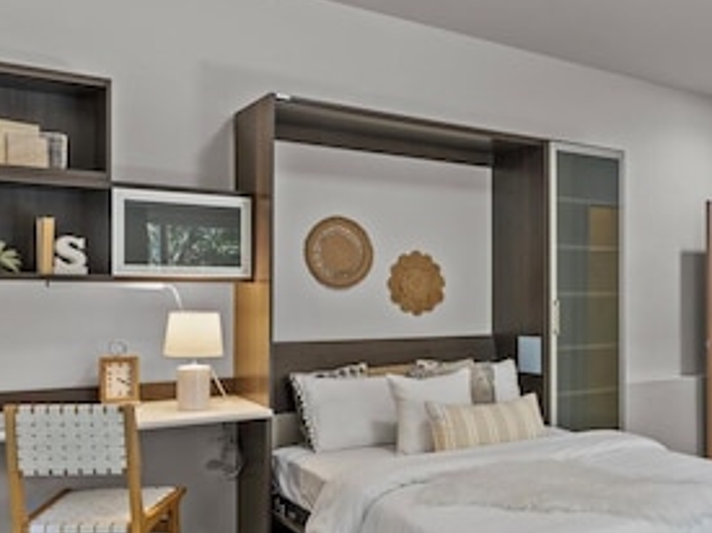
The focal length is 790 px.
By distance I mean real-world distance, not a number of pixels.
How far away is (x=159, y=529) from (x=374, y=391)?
1132mm

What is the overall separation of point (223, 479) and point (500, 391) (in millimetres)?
1517

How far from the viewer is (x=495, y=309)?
5.01 meters

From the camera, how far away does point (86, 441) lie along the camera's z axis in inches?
130

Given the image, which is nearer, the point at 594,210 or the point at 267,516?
the point at 267,516

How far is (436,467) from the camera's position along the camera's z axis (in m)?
3.24

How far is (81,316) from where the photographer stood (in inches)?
159

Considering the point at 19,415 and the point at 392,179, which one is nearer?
the point at 19,415

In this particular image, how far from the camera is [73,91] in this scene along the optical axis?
4011mm

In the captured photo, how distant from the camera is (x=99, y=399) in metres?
4.02

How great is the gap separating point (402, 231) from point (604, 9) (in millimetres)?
1742

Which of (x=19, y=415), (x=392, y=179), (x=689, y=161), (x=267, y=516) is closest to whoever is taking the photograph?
(x=19, y=415)

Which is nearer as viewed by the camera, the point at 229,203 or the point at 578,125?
the point at 229,203

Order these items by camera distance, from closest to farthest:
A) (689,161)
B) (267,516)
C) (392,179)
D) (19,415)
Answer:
(19,415) → (267,516) → (392,179) → (689,161)

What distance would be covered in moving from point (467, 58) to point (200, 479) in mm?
2925

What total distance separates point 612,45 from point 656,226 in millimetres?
1513

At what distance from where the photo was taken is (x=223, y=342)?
170 inches

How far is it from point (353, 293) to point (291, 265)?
0.40 meters

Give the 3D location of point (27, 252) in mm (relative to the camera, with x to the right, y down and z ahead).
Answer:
(-1408, -62, 3913)

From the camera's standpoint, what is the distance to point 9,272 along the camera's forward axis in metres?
3.65

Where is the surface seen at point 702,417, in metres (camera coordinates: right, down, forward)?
(2.71, 1.20, 5.77)

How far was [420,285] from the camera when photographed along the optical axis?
4.78 metres

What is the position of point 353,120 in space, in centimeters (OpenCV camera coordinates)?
(1, -76, 419)
